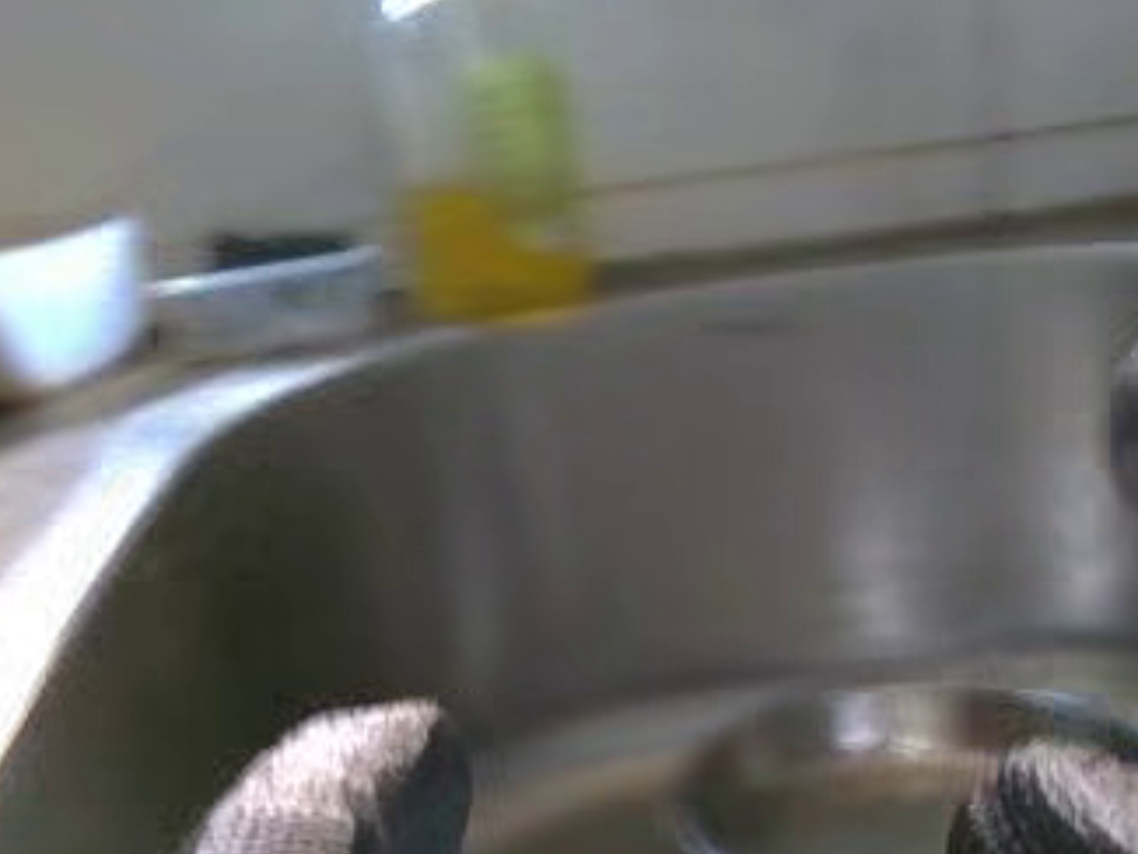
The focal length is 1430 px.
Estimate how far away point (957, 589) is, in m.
0.60
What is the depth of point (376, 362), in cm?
52.8
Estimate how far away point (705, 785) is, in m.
0.56
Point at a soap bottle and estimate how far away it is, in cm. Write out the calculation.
Pixel: (470, 78)
Opposite edges: (382, 70), (545, 48)
Apparent size = sqrt((545 - 382)**2 + (70 - 48)**2) = 164 px
True size ~ 6.1 cm
Depth = focal length * true size / apparent size = 1430 * 6.1 / 164 = 53.2 cm
